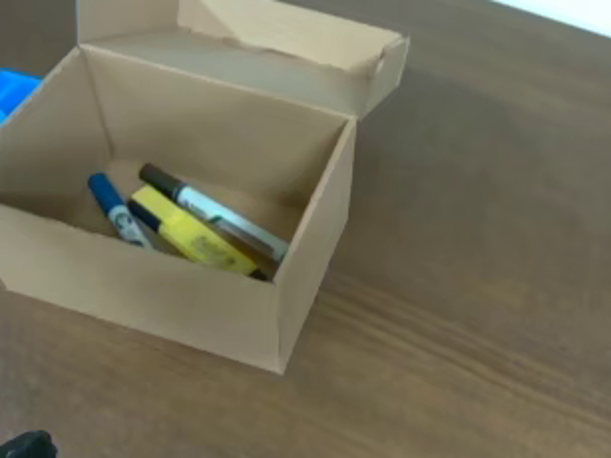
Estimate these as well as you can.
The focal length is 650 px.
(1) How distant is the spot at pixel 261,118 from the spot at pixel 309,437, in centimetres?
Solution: 20.3 centimetres
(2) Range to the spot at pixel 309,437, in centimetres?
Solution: 38.0 centimetres
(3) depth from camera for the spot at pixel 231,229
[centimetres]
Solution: 46.0 centimetres
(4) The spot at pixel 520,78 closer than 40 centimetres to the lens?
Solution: no
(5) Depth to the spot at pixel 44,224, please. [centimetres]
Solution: 35.3 centimetres
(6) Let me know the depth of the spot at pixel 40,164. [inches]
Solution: 17.2 inches
